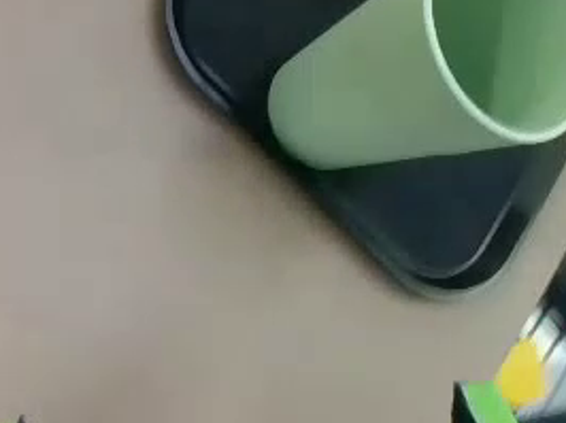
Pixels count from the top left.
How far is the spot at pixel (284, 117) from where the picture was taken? 37.1 centimeters
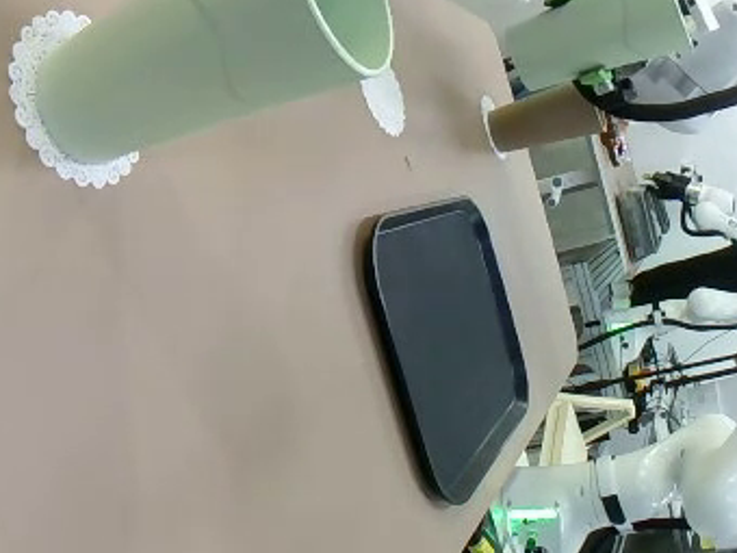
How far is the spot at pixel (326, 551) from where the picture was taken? 48.9 centimeters
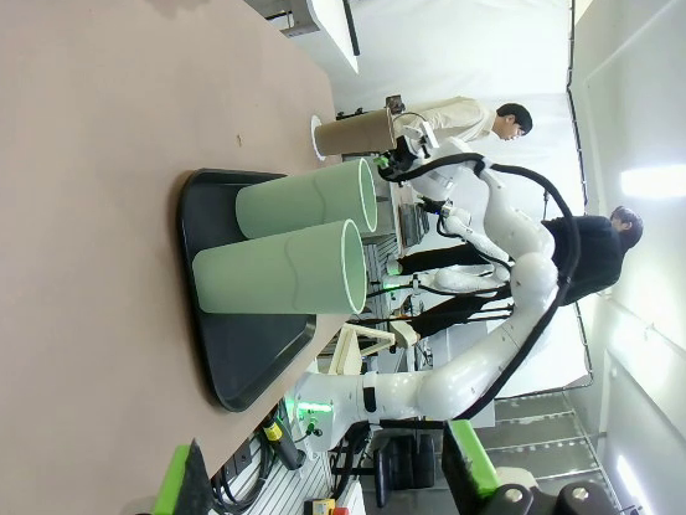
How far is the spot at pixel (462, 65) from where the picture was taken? 349.3 centimeters
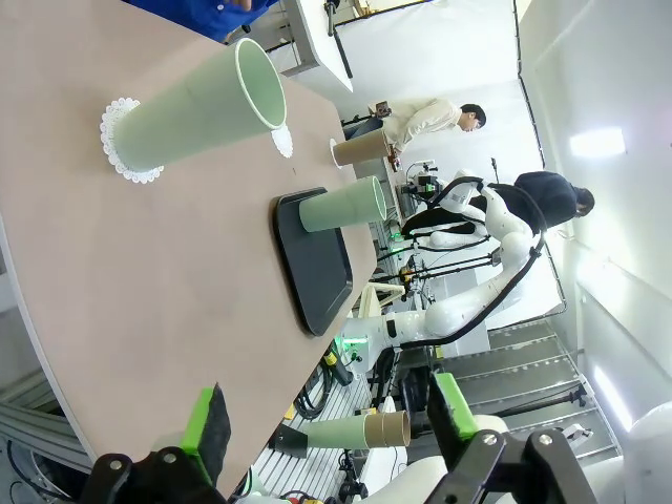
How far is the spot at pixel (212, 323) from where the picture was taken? 42.4 centimeters
